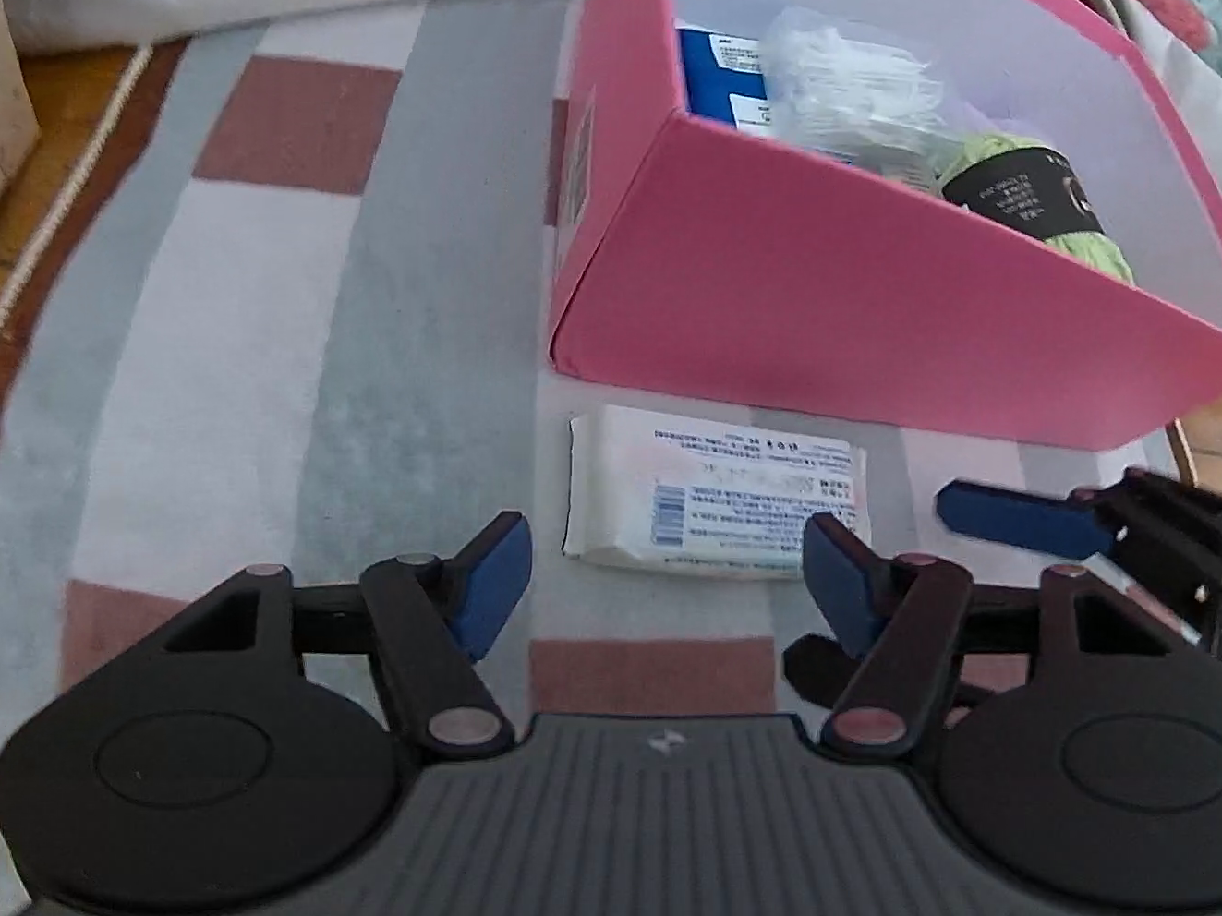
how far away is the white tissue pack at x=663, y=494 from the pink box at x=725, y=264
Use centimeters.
6.2cm

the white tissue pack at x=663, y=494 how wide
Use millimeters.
43mm

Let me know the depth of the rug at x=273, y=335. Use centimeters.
17.7cm

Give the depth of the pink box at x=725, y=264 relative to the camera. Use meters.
0.154m

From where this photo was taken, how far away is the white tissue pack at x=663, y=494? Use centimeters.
17.8cm

